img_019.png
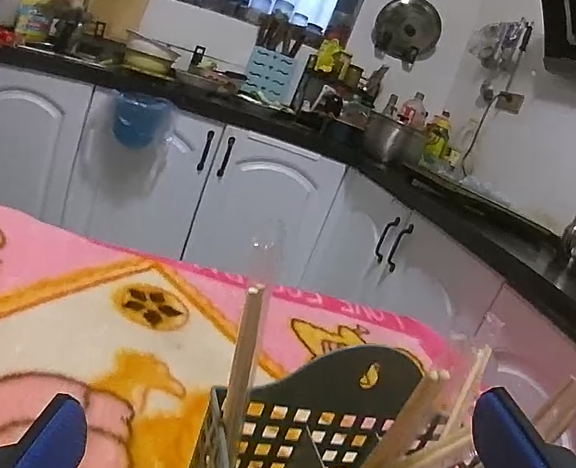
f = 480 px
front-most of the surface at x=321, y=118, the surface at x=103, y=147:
surface at x=103, y=147
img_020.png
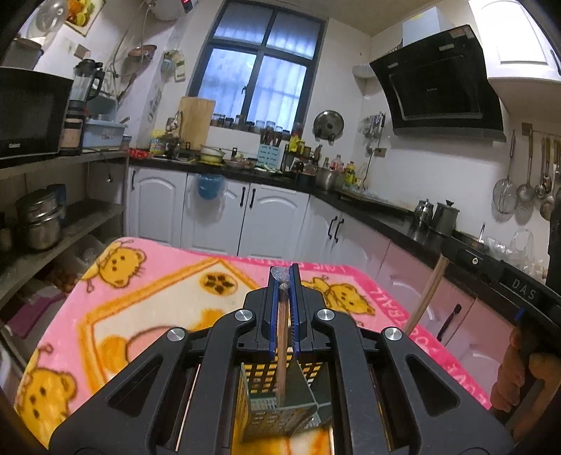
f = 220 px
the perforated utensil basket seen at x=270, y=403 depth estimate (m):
0.21
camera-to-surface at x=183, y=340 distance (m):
0.06
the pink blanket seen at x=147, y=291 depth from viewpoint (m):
0.36
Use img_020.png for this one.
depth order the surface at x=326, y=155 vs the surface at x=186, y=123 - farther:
surface at x=326, y=155
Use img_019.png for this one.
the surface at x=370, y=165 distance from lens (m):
1.35
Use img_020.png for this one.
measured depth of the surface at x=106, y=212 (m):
0.98
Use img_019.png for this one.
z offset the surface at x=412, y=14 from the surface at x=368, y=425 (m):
1.57
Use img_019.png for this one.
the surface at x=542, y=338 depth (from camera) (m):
0.64
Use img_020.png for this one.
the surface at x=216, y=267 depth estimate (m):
0.53
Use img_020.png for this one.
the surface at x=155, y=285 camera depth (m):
0.39
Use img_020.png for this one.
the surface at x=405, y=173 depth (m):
1.29
